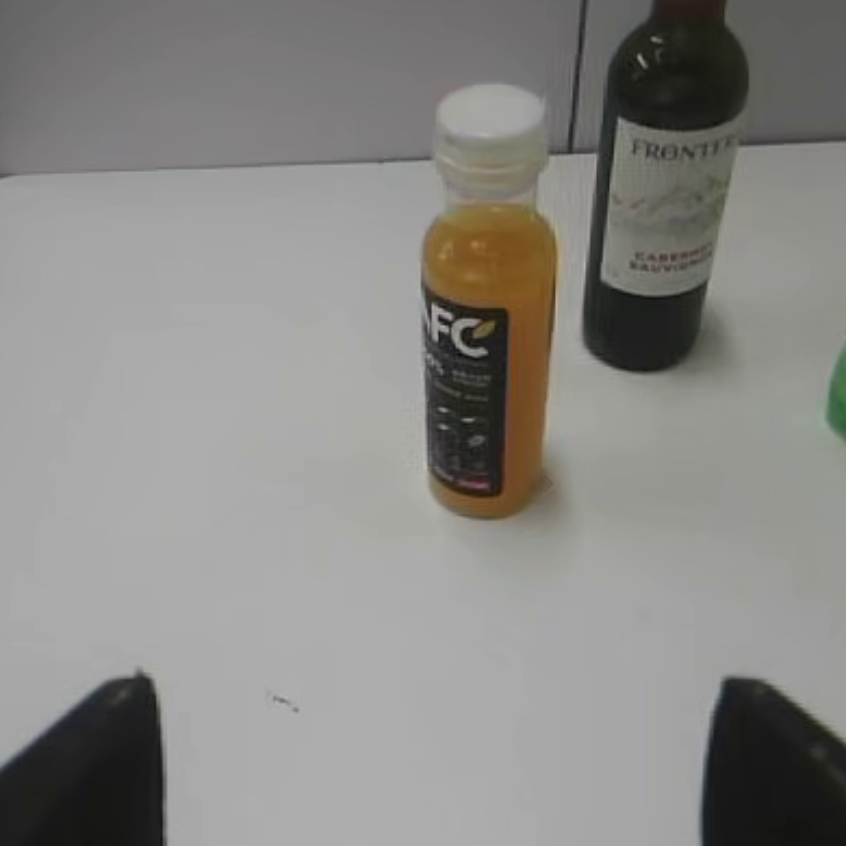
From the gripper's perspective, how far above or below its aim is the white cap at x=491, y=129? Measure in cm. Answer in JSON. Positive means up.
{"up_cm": 5.6}
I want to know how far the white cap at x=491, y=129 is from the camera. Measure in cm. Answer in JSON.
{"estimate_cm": 34.8}
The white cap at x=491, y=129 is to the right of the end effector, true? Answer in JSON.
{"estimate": true}
